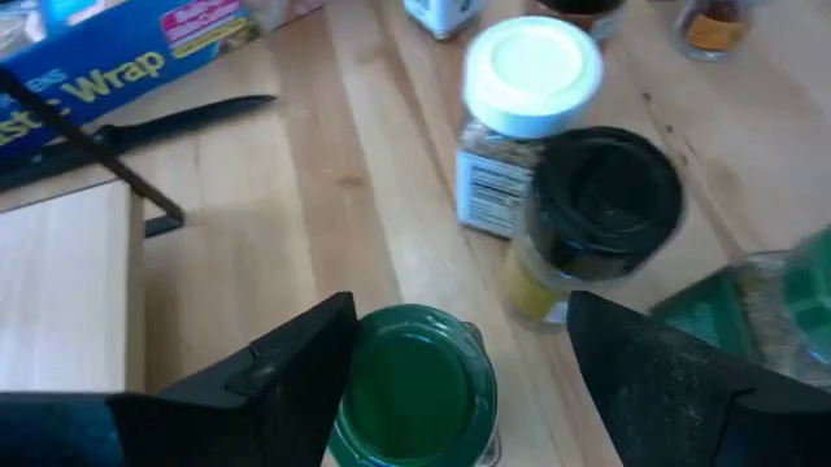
Q: Someone behind the camera is looking at the black-lid jar @ (608,201). Which way should they turn their head to see the green-lid spice jar @ (416,402), right or left?
A: left
Q: Suppose the black-lid jar @ (608,201) was accidentally set down in the green-lid spice jar @ (416,402)'s spot. To return it, should it go left or right in this view?
A: right
